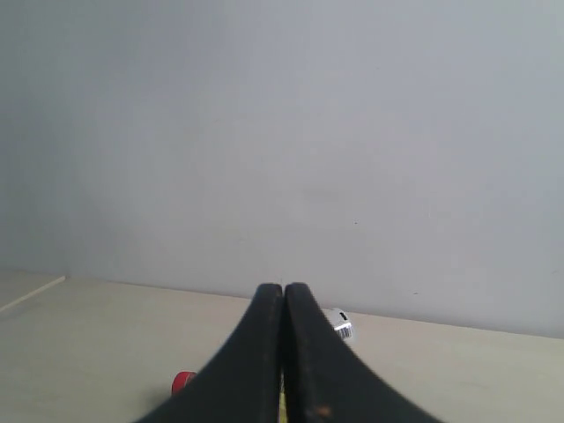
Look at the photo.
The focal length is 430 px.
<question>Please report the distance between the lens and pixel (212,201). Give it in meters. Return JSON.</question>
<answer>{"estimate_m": 0.847}</answer>
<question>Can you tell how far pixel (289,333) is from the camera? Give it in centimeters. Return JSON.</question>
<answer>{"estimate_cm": 9.5}</answer>
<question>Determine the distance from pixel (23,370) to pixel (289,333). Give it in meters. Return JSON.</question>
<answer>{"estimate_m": 0.795}</answer>
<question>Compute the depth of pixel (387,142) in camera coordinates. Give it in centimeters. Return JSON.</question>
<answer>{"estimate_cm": 68.5}</answer>
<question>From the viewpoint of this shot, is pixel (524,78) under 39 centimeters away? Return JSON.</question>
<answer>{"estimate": false}</answer>
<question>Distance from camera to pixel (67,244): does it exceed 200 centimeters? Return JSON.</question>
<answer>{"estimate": false}</answer>
